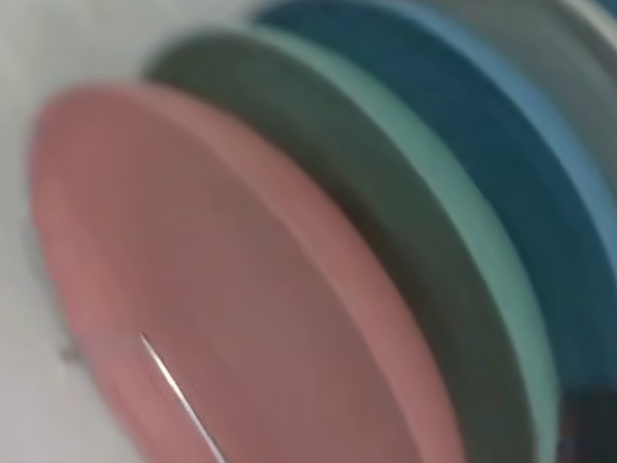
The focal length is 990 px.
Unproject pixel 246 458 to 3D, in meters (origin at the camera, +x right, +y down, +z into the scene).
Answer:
(-0.022, 0.082, 0.364)

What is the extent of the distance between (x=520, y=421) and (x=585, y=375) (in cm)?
2.5

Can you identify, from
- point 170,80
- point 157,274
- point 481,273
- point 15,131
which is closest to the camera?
point 481,273

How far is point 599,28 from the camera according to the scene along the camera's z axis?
10.52 inches

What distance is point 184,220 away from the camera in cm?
32.0

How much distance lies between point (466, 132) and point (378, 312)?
5.1cm

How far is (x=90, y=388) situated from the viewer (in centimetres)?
39.7

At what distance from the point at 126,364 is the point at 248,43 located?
0.170 metres

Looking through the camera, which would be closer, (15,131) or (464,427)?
(464,427)

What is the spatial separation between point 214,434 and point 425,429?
15.1cm

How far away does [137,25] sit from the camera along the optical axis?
452 mm

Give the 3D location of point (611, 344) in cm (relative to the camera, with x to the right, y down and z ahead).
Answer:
(7.9, 3.0, 25.6)

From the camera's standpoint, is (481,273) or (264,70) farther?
(264,70)

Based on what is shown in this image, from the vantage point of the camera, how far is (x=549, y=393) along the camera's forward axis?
250 mm

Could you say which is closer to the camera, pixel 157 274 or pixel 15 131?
pixel 157 274

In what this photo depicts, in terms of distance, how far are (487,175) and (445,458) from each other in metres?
0.072

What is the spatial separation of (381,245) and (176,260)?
0.112 metres

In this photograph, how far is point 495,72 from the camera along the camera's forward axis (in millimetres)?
247

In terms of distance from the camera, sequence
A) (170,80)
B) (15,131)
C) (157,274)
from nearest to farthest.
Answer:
(170,80)
(157,274)
(15,131)

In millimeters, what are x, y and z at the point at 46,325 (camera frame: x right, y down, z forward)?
(-102, 37, 400)

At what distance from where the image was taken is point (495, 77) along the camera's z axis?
246mm

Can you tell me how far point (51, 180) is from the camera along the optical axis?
0.354 m

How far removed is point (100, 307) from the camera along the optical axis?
0.383 metres
